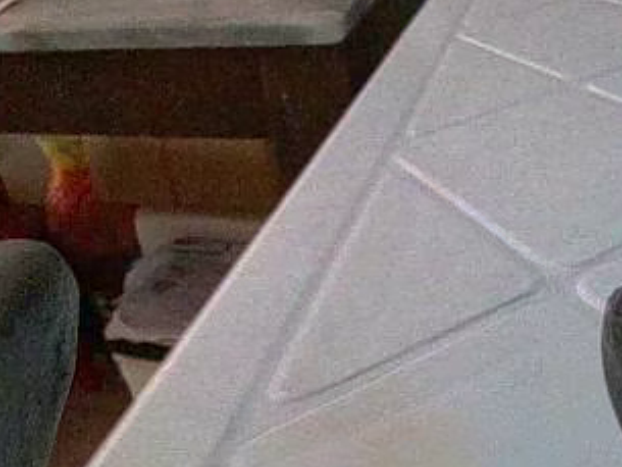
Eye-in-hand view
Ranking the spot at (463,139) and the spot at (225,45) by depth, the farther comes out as the spot at (225,45).
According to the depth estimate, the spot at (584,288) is 21.8 centimeters from the camera.
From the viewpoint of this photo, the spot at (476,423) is 17.6 centimeters away.
